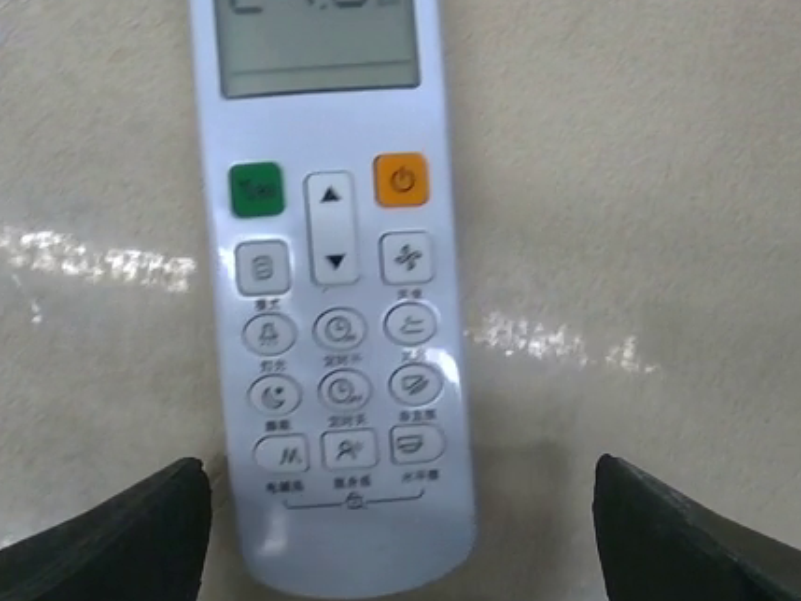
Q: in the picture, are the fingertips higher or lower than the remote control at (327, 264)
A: Lower.
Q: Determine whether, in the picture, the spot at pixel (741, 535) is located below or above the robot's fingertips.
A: Below.
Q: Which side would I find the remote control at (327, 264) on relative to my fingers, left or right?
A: Left.
